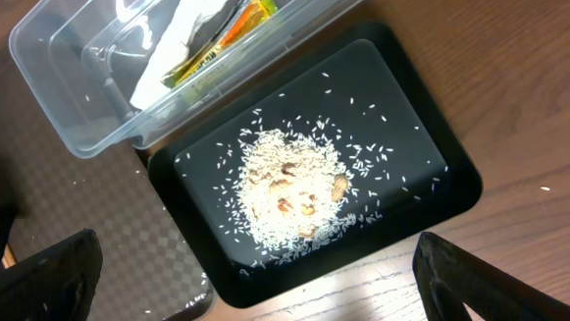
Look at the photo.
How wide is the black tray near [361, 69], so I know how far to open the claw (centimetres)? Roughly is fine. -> The real width of the black tray near [361, 69] is roughly 20 cm.
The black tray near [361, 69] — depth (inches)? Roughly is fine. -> From the viewpoint of this photo, the black tray near [361, 69] is 12 in away.
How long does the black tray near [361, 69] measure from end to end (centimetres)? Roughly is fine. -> Physically, the black tray near [361, 69] is about 28 cm in length.
